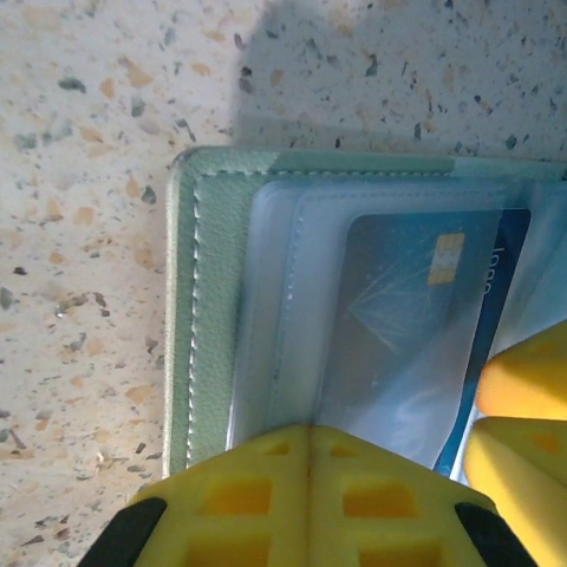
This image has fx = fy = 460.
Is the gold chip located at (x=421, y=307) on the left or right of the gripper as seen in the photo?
Pretty sure it's right.
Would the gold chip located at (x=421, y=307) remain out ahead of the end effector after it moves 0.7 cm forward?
Yes
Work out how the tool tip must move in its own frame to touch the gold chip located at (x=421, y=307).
Shift 2.3 cm to the right, 2.4 cm up and 1.7 cm forward.
